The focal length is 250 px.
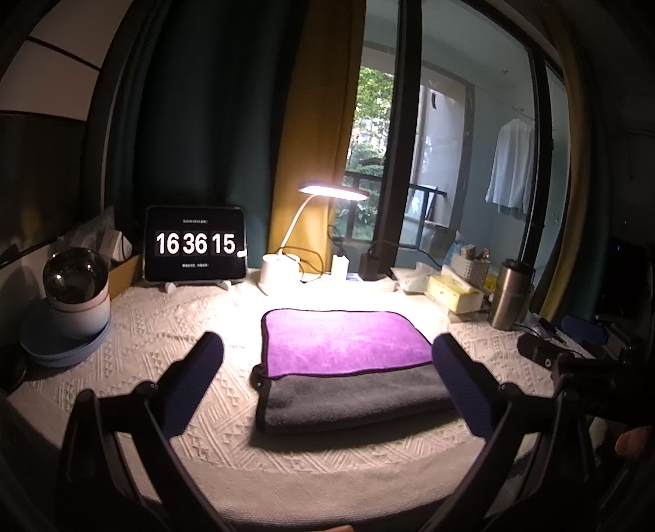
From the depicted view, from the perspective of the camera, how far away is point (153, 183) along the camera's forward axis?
20.08 inches

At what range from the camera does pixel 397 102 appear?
2.205 feet

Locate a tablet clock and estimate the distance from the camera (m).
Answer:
[195, 243], 0.526 m

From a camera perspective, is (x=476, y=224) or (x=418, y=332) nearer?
(x=418, y=332)

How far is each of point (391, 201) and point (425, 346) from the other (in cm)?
48.7

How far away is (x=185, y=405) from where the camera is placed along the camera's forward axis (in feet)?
0.24

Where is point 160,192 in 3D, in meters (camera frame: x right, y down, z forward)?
(-0.422, -0.184, 0.524)

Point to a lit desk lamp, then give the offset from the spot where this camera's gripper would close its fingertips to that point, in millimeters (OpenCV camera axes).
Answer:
(282, 265), offset (-97, -31, 443)

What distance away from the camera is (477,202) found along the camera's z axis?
217.4 centimetres

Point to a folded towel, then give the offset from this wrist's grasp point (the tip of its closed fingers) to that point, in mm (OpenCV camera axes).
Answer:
(348, 364), offset (37, 117, 229)

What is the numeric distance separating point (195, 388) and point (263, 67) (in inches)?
25.00

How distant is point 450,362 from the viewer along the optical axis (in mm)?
93

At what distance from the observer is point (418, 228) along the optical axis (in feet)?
8.21

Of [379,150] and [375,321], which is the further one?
[379,150]

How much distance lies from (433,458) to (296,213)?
55.9cm

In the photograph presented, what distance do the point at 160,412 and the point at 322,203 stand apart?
1.854 ft

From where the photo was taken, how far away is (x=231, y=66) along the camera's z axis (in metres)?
0.44

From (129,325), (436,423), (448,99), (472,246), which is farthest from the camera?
(448,99)

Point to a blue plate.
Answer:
[63,349]

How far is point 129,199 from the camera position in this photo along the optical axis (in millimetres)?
488

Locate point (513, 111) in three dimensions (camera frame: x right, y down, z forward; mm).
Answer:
(2000, -1624, 1721)

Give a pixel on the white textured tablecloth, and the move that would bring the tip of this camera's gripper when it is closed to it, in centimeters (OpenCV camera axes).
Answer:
[164,339], offset (-25.6, 8.5, 19.7)
